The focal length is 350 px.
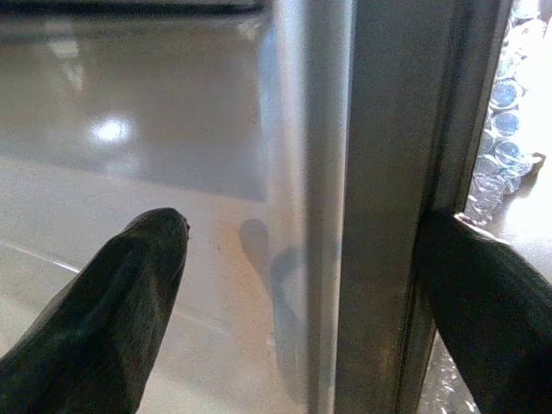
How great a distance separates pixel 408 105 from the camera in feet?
0.267

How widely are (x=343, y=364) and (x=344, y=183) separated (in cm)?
6.9

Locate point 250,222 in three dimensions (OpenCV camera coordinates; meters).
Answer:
(-0.010, 0.008, 0.141)

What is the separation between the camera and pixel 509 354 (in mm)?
63

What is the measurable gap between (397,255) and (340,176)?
0.029 metres

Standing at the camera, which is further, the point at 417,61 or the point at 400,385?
the point at 400,385

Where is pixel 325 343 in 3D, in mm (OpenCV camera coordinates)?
(21, 59, 146)

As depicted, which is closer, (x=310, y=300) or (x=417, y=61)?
(x=417, y=61)

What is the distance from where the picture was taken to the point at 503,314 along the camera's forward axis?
0.064 m

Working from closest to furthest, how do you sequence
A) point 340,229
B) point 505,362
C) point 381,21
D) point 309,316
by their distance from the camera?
point 505,362
point 381,21
point 340,229
point 309,316

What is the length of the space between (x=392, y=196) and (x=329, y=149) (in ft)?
0.085

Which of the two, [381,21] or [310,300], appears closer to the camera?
[381,21]

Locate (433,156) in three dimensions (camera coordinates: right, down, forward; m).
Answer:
(0.038, -0.011, 0.084)

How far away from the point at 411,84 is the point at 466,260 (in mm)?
48

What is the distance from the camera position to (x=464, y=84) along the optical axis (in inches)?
3.19

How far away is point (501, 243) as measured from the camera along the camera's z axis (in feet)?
0.292

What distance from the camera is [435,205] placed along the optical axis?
0.292 ft

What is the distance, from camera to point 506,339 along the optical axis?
63 mm

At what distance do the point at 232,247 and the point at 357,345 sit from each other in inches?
2.51

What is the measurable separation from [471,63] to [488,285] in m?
0.049

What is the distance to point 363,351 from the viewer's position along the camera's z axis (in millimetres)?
128

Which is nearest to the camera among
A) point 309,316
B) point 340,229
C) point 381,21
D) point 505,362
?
point 505,362

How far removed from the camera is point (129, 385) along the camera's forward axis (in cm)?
6.2
